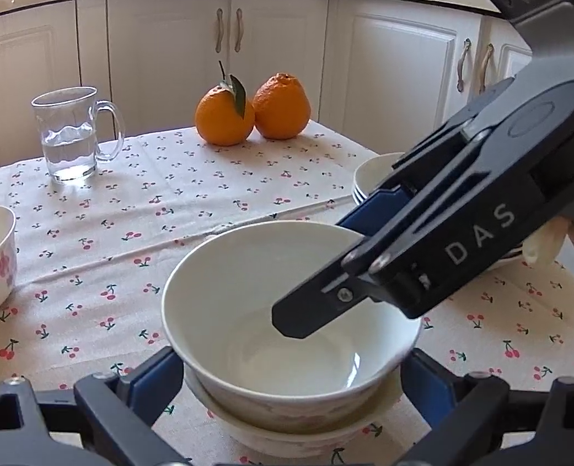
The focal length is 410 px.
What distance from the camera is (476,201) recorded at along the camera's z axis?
0.091 m

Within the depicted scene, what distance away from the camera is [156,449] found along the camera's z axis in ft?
0.207

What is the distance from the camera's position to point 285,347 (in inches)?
7.14

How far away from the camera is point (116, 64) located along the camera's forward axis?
1.039 metres

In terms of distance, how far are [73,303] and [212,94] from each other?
0.331 meters

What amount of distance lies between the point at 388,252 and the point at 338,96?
1397mm

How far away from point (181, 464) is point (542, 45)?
6.88 inches

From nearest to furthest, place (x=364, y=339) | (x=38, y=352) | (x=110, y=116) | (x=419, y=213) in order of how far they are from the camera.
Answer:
(x=419, y=213) < (x=364, y=339) < (x=38, y=352) < (x=110, y=116)

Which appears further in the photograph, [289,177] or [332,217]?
[289,177]

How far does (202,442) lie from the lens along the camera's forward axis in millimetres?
185

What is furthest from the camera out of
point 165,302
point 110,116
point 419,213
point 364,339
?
point 110,116

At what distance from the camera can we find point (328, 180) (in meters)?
0.458

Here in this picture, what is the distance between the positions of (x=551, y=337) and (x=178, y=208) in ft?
1.123

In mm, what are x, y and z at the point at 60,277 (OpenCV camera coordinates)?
(-176, 33, 284)

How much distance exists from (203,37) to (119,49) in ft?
0.856

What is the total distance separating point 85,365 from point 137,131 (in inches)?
42.96

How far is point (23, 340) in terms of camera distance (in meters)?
0.228

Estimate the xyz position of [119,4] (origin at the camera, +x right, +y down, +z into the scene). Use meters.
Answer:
(-0.465, -0.643, 0.953)

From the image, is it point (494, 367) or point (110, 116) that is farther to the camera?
point (110, 116)

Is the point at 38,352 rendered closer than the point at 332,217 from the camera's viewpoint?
Yes

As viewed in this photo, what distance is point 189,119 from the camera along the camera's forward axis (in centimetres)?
125.5

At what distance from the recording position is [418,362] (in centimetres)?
12.0

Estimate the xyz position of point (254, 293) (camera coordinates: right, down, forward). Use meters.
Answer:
(-0.015, 0.028, 0.192)
